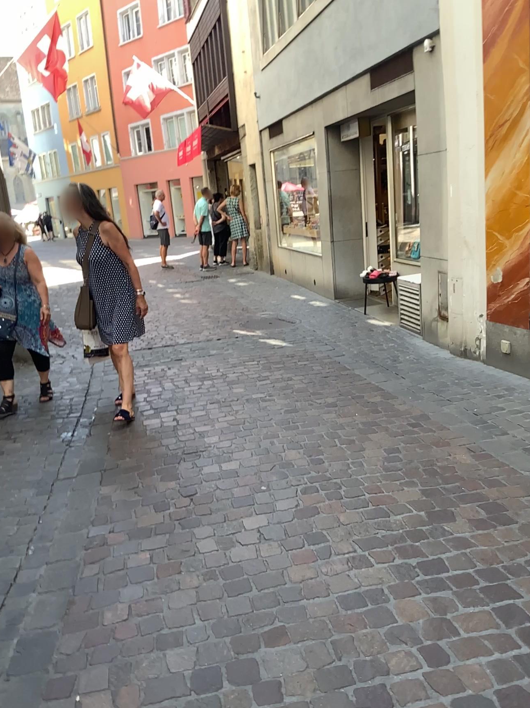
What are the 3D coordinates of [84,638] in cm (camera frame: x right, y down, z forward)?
(-62, 97, 224)

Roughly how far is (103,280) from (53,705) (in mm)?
3051

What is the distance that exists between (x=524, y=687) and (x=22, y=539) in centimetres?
217

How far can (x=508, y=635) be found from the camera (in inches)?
80.9

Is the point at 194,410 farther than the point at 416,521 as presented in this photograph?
Yes

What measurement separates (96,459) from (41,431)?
795 mm

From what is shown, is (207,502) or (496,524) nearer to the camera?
(496,524)

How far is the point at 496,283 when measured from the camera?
4781 millimetres

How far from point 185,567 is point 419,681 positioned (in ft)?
3.46

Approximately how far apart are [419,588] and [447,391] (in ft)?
8.04

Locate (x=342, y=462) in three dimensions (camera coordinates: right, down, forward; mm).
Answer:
(415, 580, 3505)

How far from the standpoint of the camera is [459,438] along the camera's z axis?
3731 mm

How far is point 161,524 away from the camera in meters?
3.00

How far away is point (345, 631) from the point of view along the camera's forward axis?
213 cm

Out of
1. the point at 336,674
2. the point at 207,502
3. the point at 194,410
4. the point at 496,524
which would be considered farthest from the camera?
the point at 194,410

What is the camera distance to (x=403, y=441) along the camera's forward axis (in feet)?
12.3

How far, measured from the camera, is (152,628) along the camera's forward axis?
224 centimetres

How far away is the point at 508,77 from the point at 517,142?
1.44 feet

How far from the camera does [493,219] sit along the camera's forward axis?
182 inches

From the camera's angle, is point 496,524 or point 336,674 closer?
point 336,674

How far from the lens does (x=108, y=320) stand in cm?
461

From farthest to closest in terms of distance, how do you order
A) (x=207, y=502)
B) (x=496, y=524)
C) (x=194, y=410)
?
(x=194, y=410), (x=207, y=502), (x=496, y=524)

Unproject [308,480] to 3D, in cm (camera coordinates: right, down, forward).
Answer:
(22, 64, 331)
